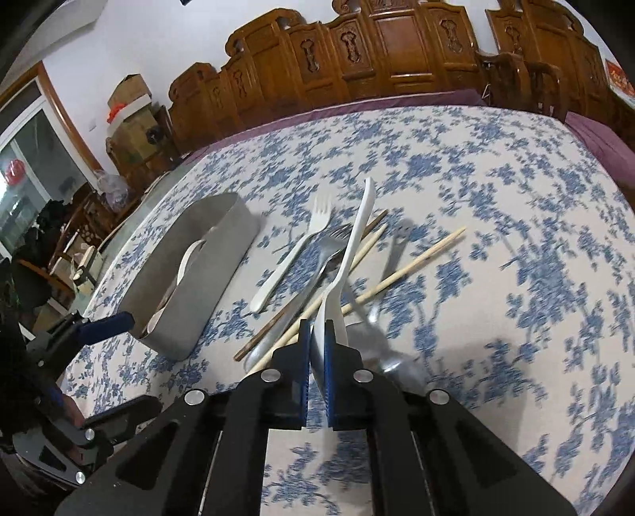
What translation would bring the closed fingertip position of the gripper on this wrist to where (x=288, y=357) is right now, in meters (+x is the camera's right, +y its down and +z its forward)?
(-0.012, -0.002, -0.039)

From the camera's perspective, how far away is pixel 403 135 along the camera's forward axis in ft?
1.15

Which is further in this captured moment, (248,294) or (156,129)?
(156,129)

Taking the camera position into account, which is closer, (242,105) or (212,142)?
(242,105)

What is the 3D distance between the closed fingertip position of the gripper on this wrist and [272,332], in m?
0.09

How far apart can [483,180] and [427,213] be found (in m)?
0.10

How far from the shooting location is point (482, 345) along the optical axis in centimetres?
13.4

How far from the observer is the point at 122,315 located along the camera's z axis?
15.3 cm

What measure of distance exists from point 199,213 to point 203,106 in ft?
5.08

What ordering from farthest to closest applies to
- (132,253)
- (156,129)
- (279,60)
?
(156,129) > (279,60) > (132,253)

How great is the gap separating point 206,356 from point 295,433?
11.7cm

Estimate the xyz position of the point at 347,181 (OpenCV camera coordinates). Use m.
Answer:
(0.042, -0.115, 0.309)

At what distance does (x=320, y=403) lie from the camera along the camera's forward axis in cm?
15.1

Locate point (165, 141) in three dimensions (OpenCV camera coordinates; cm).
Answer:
(-117.1, -98.1, 145.3)

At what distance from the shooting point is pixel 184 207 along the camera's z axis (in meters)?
0.49

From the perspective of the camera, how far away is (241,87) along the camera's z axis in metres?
1.13

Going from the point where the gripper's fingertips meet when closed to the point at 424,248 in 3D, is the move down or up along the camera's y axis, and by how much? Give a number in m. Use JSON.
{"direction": "up", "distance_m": 0.054}

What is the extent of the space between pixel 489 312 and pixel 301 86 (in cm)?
132.7

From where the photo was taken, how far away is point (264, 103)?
3.788 ft

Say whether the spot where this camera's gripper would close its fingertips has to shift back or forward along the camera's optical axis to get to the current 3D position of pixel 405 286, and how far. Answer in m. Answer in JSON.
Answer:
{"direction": "forward", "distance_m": 0.058}

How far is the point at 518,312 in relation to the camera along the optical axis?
134mm

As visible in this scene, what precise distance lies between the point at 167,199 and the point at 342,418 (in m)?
0.74

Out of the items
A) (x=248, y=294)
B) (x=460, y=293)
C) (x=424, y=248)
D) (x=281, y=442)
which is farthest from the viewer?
(x=248, y=294)

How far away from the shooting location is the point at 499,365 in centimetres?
12.0

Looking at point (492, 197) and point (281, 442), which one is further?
point (492, 197)

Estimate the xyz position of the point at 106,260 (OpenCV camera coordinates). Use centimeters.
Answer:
(-66.9, -2.5, 56.9)

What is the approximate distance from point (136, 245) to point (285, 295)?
0.50 m
